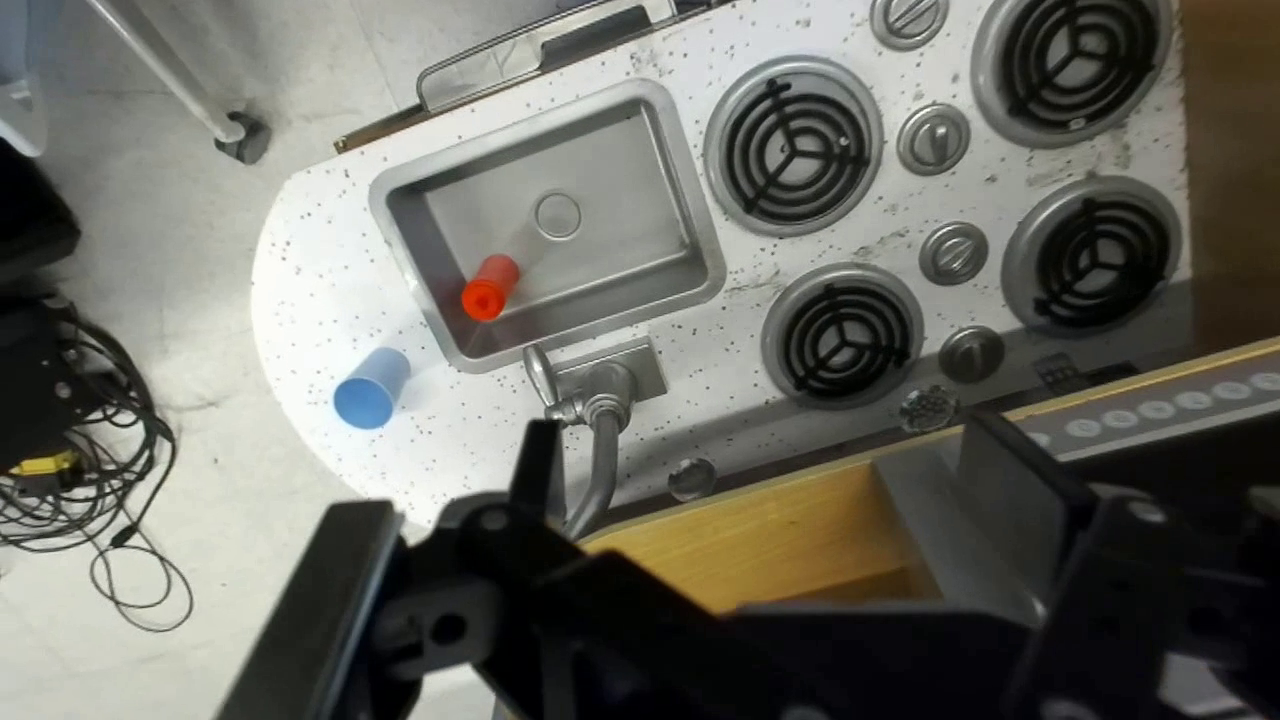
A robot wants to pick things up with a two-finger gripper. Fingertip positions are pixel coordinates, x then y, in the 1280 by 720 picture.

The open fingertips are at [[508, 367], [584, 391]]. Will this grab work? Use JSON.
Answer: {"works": false, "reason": "blocked"}

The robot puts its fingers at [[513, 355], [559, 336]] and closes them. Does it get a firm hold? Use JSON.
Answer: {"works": true}

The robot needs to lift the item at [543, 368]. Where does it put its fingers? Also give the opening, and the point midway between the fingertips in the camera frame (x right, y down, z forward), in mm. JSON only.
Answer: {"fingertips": [[538, 404], [546, 317]], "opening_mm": 80, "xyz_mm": [-80, 2, 611]}

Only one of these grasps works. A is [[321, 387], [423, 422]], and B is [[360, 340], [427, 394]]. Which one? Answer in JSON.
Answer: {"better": "A", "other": "slips"}

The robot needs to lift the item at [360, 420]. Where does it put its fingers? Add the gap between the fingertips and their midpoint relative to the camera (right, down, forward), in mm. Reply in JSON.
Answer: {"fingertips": [[341, 363], [408, 415]], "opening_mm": 65, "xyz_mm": [-208, 23, 580]}

